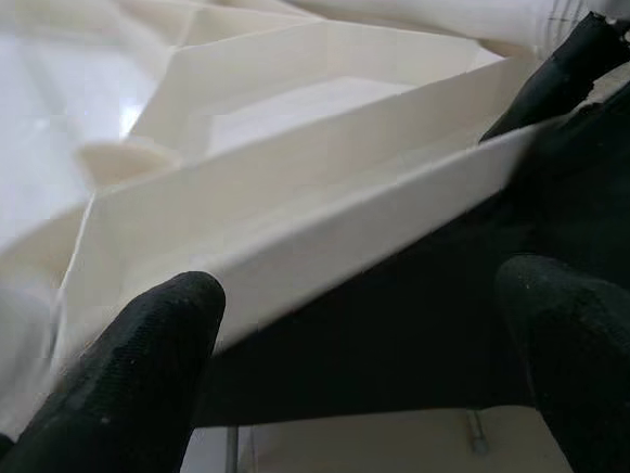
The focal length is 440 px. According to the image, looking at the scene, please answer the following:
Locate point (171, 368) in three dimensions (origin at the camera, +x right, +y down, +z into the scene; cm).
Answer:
(-2.3, 2.2, 7.3)

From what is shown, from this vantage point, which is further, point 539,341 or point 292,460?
point 292,460

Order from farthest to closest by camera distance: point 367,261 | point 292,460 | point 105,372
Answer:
point 292,460
point 367,261
point 105,372

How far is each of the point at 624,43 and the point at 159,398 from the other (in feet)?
0.719

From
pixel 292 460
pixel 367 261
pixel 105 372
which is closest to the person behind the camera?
pixel 105 372

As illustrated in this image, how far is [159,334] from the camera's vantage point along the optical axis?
0.244 ft

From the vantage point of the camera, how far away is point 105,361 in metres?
0.066

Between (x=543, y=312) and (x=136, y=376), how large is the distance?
0.227 feet

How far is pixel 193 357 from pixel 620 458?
69mm

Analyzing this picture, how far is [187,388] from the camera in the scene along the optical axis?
0.076 metres

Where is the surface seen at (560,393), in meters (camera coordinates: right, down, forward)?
(0.043, 0.027, 0.075)

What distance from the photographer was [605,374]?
6.5 cm

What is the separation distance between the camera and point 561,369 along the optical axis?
0.244 feet

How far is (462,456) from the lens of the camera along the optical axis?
808mm

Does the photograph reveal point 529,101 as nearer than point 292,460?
Yes

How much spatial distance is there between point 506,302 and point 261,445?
856mm

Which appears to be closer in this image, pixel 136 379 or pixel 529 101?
pixel 136 379

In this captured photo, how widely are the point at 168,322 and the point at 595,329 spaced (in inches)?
2.77

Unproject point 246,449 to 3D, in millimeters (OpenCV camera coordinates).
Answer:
(-130, 405, 840)

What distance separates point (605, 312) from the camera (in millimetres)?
68

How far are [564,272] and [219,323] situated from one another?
71 millimetres

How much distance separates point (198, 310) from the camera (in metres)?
0.087

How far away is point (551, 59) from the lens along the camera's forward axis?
0.208m
